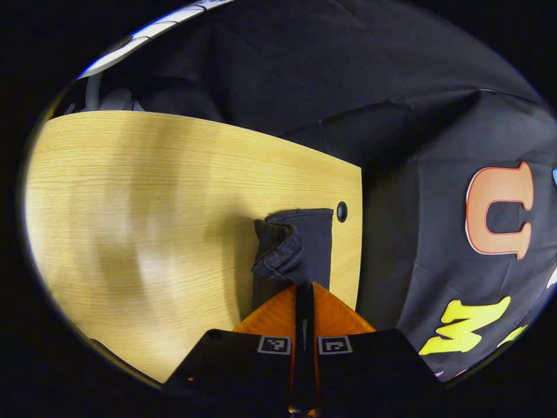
How far into the scene is point (401, 139), counting from the camera?
Answer:
The camera is separated from point (401, 139) by 448 mm.
Does point (443, 220) sit beyond the 800 mm mark from the camera? (yes/no)
Answer:
No
Point (380, 99) is how far from point (274, 180)?
Answer:
The estimated distance from point (380, 99) to point (274, 180) is 507 mm.
Work out how far point (272, 323) is from the camera's viewpoint.
Answer:
The depth of point (272, 323) is 85 mm.
Which object lies further away from the lens, point (380, 99) or point (183, 285)?
Answer:
In this photo, of point (380, 99) and point (183, 285), the more distant one is point (380, 99).
Give me the depth of point (233, 112).
Answer:
Measured from the camera, point (233, 112) is 686 mm away.
